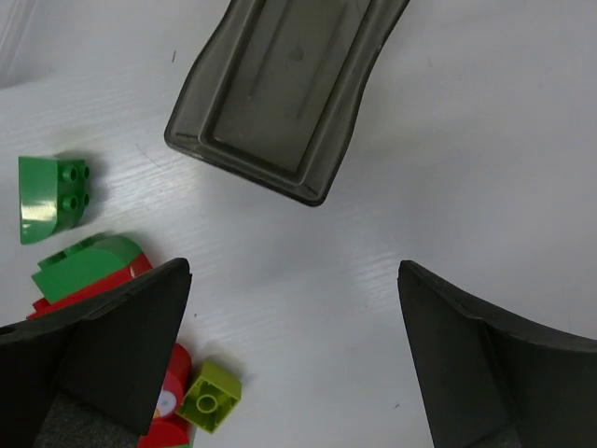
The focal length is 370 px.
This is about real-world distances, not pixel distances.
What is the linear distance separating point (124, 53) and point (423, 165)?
199 millimetres

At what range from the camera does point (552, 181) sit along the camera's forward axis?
10.43 inches

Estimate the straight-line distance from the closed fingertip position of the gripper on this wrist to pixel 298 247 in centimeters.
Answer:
9.9

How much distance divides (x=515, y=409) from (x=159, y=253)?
21.6 centimetres

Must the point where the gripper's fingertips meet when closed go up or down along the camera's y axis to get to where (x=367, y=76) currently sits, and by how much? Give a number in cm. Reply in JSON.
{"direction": "up", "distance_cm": 9.6}

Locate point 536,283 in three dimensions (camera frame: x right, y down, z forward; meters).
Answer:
(0.177, 0.048, 0.279)

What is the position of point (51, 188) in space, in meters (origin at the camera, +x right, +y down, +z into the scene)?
(-0.135, -0.018, 0.192)

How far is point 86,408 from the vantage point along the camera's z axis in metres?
0.081

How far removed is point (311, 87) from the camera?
0.750ft

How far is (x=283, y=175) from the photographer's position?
0.232m

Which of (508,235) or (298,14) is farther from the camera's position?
(508,235)

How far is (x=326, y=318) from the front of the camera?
0.853ft

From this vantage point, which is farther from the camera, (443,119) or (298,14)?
(443,119)

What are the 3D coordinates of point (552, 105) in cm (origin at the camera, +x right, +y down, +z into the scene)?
(17.3, -8.1, 25.4)

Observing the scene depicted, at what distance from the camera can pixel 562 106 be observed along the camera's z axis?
0.256m

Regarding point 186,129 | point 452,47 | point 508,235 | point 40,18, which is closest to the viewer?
point 186,129

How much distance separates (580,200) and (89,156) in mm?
342

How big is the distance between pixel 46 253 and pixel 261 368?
0.523 ft

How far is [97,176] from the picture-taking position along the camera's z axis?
22.3cm

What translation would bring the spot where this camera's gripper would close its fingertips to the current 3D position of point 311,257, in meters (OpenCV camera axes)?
(0.009, 0.005, 0.101)

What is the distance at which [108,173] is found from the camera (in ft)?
0.733

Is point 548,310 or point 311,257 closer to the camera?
point 311,257

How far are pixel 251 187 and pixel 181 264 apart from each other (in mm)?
103

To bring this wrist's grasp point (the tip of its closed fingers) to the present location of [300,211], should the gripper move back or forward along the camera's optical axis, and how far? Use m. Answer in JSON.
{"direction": "forward", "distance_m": 0.095}

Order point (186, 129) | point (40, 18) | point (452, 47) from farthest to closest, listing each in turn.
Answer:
point (452, 47)
point (40, 18)
point (186, 129)

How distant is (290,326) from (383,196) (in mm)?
111

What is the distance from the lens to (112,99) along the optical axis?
21.6cm
